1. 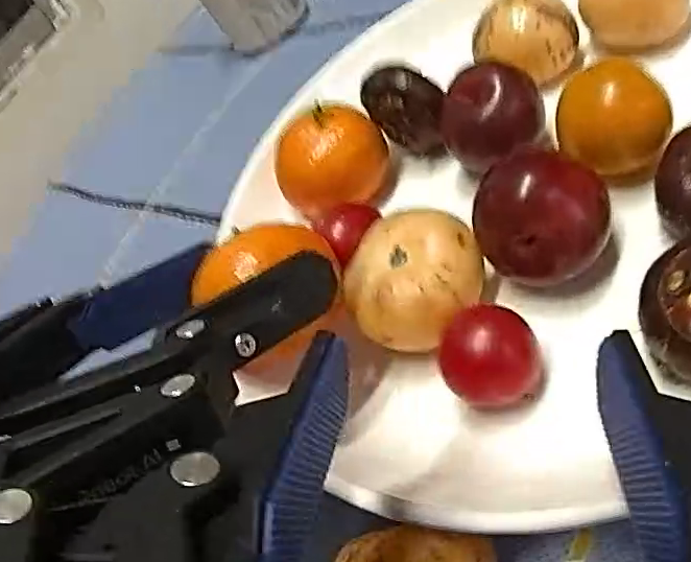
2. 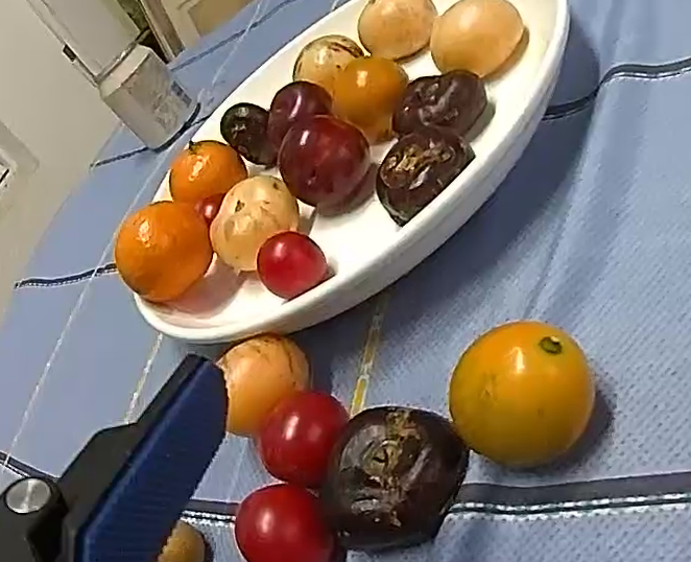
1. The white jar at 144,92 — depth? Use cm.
54.1
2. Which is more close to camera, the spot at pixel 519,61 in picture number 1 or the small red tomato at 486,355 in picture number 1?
small red tomato at 486,355 in picture number 1
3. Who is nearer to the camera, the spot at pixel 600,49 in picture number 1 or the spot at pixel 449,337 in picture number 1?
spot at pixel 449,337 in picture number 1
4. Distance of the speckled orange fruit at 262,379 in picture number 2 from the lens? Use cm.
22.2
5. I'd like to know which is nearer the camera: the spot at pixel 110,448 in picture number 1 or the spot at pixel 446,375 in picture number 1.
spot at pixel 110,448 in picture number 1
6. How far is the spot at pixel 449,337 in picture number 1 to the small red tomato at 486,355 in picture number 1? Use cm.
1.3
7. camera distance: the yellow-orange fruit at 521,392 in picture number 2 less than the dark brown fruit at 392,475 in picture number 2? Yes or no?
yes
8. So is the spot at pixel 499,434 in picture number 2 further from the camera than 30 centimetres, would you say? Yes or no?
no
